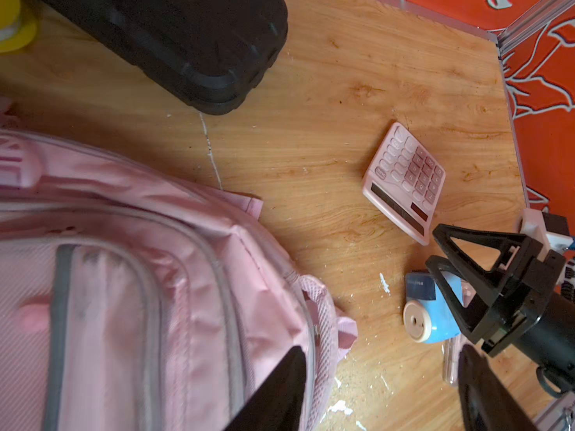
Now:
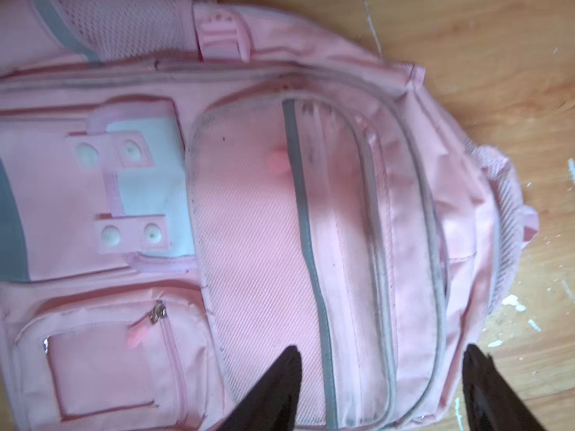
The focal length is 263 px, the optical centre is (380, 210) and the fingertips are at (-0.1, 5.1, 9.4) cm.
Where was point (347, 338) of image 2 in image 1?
out of view
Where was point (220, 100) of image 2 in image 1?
out of view
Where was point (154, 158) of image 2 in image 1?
out of view
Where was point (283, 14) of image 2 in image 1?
[99, 151]
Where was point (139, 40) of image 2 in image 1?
out of view
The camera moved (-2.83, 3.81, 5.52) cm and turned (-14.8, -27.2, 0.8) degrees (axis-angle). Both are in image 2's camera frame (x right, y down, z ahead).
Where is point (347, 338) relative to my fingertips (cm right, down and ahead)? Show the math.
In image 1: out of view, so can't triangulate
Depth ≈ 16.9 cm
Right of the camera ≈ -2.1 cm
Down from the camera ≈ 7.7 cm
From the fingertips = (right, down, depth) - fingertips = (-2.1, 7.7, 16.9) - (-0.1, 5.1, 9.4) = (-2.0, 2.6, 7.5) cm
If I closed now, would that point be between the fingertips? no
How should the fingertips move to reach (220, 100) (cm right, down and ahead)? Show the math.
In image 1: out of view, so can't triangulate
Depth ≈ 18.4 cm
Right of the camera ≈ -11.2 cm
Down from the camera ≈ -7.2 cm
From the fingertips = (right, down, depth) - fingertips = (-11.2, -7.2, 18.4) - (-0.1, 5.1, 9.4) = (-11.1, -12.3, 9.0) cm
If I closed now, would that point be between the fingertips? no
